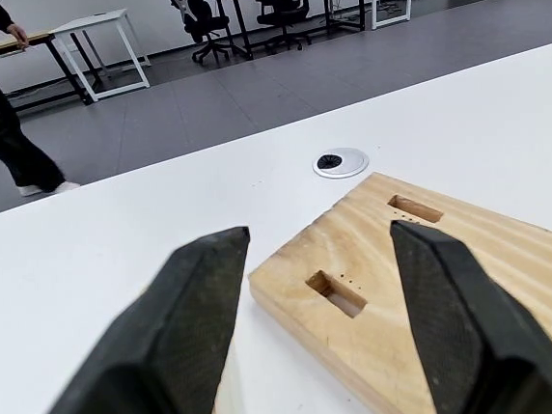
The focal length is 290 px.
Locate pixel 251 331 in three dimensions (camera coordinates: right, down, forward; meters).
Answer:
(-0.015, 0.077, 0.180)

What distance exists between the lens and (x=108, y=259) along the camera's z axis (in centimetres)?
27.0

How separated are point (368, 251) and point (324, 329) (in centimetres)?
5.7

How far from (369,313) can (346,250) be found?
4.4cm

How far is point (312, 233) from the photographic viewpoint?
0.200 meters

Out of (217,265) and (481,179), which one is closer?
(217,265)

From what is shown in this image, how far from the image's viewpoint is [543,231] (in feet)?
0.533

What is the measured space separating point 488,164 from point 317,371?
0.828 feet

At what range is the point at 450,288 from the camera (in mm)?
59

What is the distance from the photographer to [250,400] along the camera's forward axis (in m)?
0.155

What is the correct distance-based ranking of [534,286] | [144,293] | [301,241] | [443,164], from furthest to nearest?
[443,164], [301,241], [534,286], [144,293]

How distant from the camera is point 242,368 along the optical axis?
167mm

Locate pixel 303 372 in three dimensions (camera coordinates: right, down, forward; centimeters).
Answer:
(1.5, 9.1, 15.7)

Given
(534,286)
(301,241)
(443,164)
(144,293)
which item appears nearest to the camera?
(144,293)

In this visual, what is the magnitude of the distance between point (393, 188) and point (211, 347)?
0.193 meters

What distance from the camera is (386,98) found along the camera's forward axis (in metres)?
0.404

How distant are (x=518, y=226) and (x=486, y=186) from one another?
0.093 metres

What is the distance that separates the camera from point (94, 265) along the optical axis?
10.50 inches

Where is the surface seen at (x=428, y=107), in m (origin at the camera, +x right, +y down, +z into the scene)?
(0.196, -0.127, 0.368)

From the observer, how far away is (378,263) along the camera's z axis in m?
0.170

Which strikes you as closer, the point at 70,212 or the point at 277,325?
the point at 277,325

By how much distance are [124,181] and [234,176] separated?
0.135m

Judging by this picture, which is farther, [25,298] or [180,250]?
[25,298]
